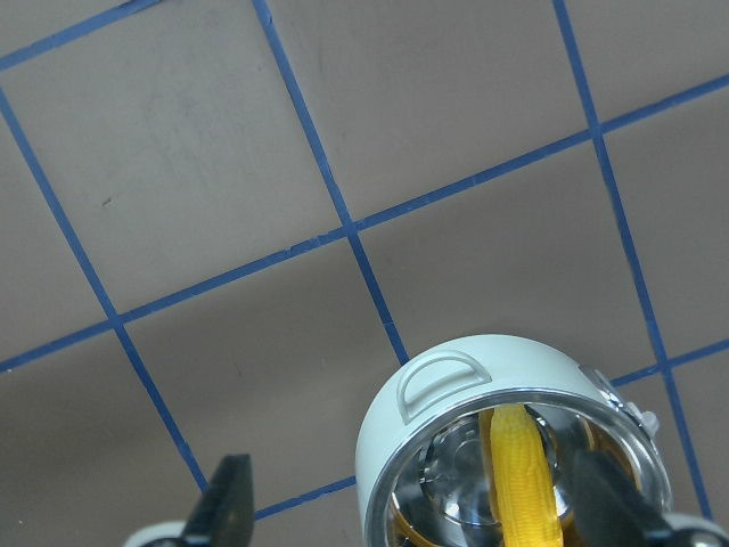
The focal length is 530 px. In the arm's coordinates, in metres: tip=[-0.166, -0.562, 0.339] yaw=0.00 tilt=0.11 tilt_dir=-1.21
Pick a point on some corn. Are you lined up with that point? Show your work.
Corn: at (525, 495)
Going straight down, the gripper lands at: (366, 261)
Error right in the picture ≈ 0.128 m
Error up in the picture ≈ -0.181 m
Picture right, in the arm's axes = (cos(yaw), sin(yaw)) = (cos(0.00), sin(0.00)) = (1.000, 0.000)
Picture up, in the arm's axes = (-sin(yaw), cos(yaw)) = (0.000, 1.000)
Move = error right · picture right + error up · picture up = 0.128 · (1.000, 0.000) + (-0.181) · (0.000, 1.000) = (0.128, -0.181) m
Target = tip + move = (-0.166, -0.562) + (0.128, -0.181) = (-0.038, -0.743) m
Length of the move = √(0.128² + (-0.181)²) = 0.222 m
Lined up (within 0.02 m)? 0.222 ≥ 0.02, so no
